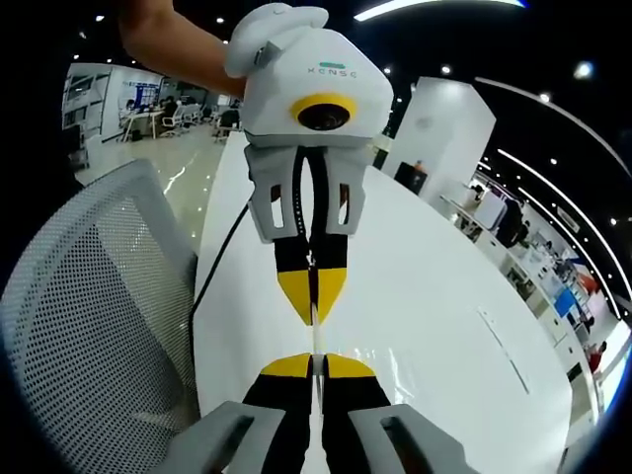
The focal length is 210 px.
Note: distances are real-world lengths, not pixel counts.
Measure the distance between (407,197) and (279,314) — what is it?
1114 millimetres

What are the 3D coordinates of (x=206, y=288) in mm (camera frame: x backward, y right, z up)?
(-238, -139, -47)

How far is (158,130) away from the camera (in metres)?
3.387

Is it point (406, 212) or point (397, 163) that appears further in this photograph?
point (397, 163)

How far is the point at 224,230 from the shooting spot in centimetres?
34.2

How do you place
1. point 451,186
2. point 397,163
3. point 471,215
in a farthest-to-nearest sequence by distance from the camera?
point 397,163 → point 451,186 → point 471,215

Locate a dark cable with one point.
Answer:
(212, 272)

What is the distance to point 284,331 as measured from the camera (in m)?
0.233

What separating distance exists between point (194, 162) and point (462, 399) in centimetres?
371.6

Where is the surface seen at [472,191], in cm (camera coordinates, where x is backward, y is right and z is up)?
(-193.7, 189.0, 73.9)

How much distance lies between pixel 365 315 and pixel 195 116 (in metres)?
6.094

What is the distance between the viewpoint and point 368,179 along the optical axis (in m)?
1.101

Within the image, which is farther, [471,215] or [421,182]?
[421,182]

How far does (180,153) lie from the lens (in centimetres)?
288.0

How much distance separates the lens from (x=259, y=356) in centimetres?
19.6

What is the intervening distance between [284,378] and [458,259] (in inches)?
30.30

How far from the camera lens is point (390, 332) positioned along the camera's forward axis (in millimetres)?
281

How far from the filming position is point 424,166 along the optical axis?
223.3cm
